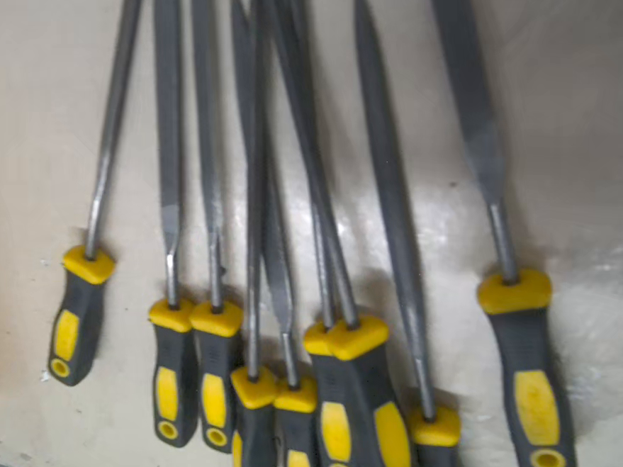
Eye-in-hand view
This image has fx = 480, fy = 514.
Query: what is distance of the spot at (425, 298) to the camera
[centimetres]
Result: 14.1
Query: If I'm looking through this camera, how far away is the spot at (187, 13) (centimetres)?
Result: 12.7
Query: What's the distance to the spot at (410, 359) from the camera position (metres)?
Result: 0.147
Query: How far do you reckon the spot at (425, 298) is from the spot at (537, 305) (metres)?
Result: 0.030
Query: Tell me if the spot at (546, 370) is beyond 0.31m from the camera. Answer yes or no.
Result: no
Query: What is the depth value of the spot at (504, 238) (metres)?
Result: 0.124
